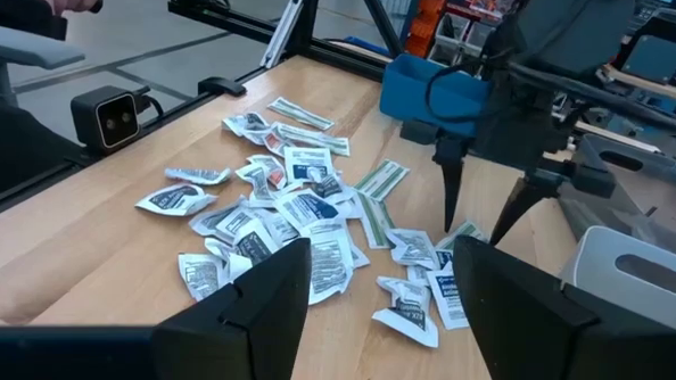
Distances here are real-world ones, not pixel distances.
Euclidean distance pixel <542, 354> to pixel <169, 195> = 31.5 cm
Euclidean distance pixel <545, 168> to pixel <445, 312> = 15.2 cm
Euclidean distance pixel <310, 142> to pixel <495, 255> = 36.9 cm
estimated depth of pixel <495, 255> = 8.7 cm
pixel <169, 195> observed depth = 32.0 cm
